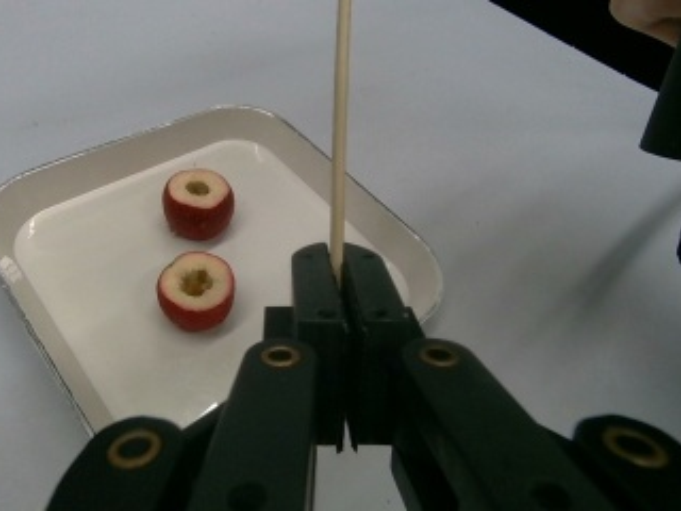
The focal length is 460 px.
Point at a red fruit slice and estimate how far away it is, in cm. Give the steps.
Position in the image: (196, 282)
Opposite edges: (169, 318), (225, 263)
Span in the image = √((225 − 169)² + (318 − 263)²) = 78 px
Real span ≈ 2.9 cm
Depth = focal length × real span ÷ span in the image = 460 × 2.9 ÷ 78 = 17.1 cm
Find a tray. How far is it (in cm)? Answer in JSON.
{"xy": [79, 245], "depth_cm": 19.6}
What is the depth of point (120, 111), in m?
0.257
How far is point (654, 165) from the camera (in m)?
0.310
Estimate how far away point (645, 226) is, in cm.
26.8
